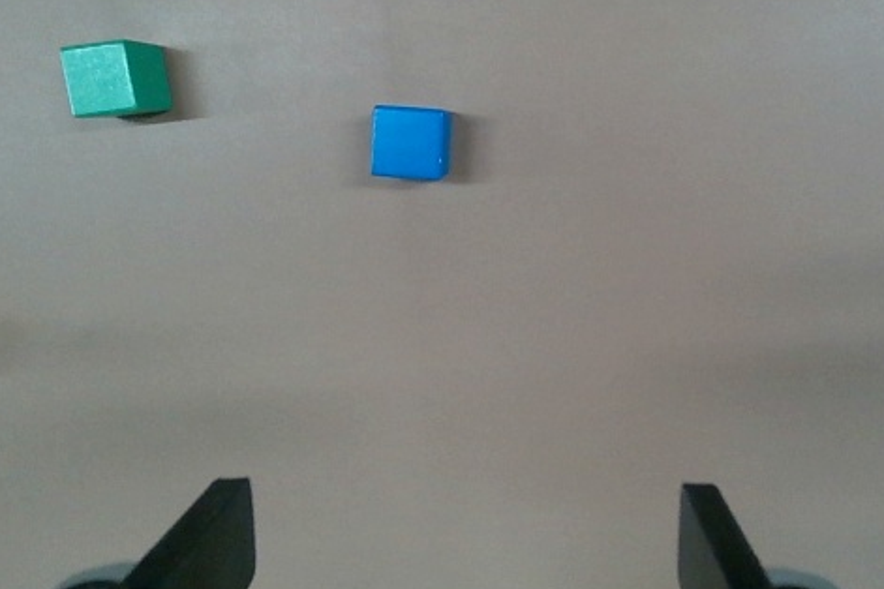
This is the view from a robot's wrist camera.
> How far away from the fingertips is the blue block located at (411, 135), in m? Leave out the unit.
0.370
